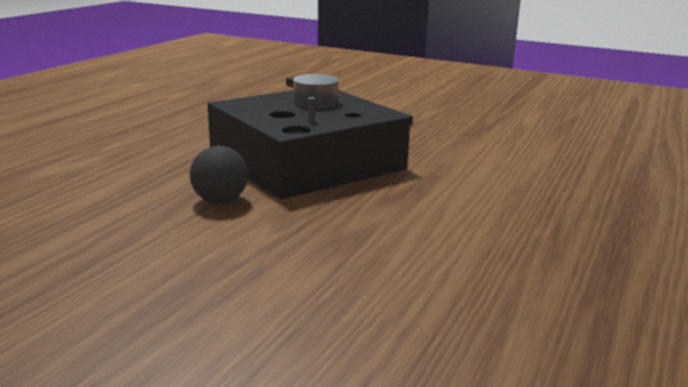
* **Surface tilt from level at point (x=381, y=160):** 90°
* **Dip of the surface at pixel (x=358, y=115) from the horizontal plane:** 6°
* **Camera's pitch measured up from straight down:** 67°
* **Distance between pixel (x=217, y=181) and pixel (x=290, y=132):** 7 cm
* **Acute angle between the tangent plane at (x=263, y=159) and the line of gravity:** 0°
